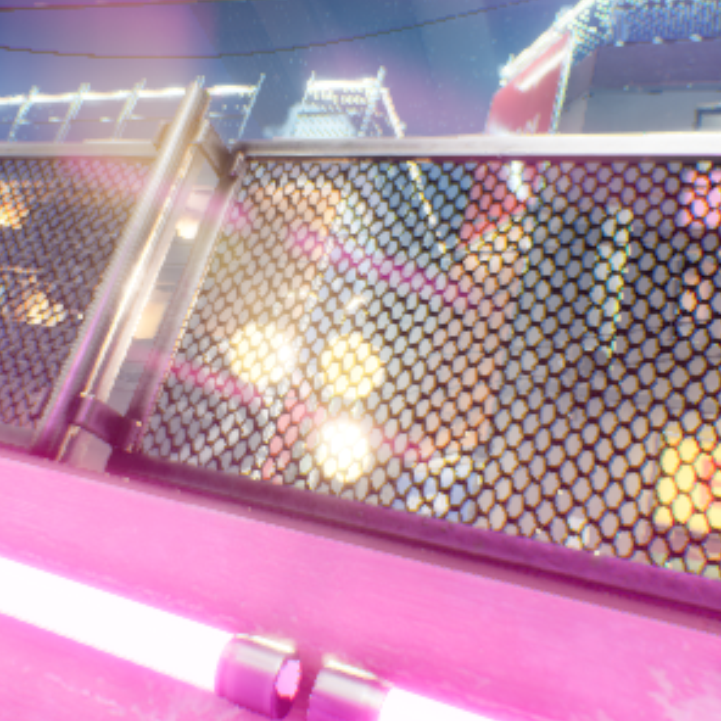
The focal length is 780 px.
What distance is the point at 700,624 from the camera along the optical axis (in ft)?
3.79

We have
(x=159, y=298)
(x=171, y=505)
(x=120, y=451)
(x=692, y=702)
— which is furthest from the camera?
(x=159, y=298)

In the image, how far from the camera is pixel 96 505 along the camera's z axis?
1.50 m

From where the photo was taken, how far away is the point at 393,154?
2.33 meters

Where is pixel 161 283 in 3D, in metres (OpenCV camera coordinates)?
(-5.25, -2.02, 19.63)

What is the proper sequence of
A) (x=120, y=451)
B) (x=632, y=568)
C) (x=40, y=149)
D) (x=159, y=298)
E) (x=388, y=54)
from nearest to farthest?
1. (x=632, y=568)
2. (x=120, y=451)
3. (x=40, y=149)
4. (x=159, y=298)
5. (x=388, y=54)

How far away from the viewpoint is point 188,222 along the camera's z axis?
21.5 meters

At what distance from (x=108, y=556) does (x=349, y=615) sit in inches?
19.2

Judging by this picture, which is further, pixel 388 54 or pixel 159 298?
pixel 388 54

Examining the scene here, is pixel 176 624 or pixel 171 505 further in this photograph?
pixel 171 505

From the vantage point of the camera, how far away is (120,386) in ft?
60.4

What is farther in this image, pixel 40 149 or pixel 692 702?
pixel 40 149

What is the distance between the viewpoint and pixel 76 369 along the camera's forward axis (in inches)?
80.7

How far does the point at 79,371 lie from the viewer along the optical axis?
6.73 ft

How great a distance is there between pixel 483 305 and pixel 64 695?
13682mm

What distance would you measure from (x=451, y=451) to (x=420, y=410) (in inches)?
68.6

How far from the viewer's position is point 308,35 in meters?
32.3

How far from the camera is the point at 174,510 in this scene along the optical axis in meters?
1.45

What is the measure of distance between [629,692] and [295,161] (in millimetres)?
1811

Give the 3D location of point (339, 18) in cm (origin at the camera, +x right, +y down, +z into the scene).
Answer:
(-109, -1463, 3269)

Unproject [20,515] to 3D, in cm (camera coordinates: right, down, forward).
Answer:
(-70, 31, 154)

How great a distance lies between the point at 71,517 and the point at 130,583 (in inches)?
8.0

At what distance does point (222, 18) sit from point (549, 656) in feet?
123
